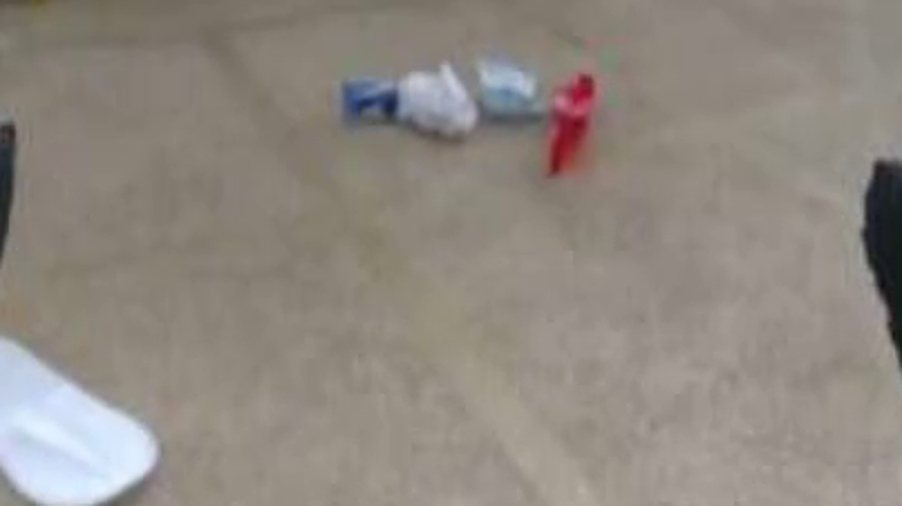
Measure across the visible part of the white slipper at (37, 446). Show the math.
True size ≈ 10.0 cm
Edges: (13, 485), (77, 385)
Size in the image = sqrt((77 - 13)^2 + (485 - 385)^2) = 119 px
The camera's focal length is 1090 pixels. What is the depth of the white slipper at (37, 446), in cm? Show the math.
Depth = focal length * true size / size in the image = 1090 * 10.0 / 119 = 91.6 cm
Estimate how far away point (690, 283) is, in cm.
111.8
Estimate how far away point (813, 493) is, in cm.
84.6
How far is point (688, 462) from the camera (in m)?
0.88
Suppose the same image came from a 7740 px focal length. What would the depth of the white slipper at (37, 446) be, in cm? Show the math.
Depth = focal length * true size / size in the image = 7740 * 10.0 / 119 = 650.4 cm
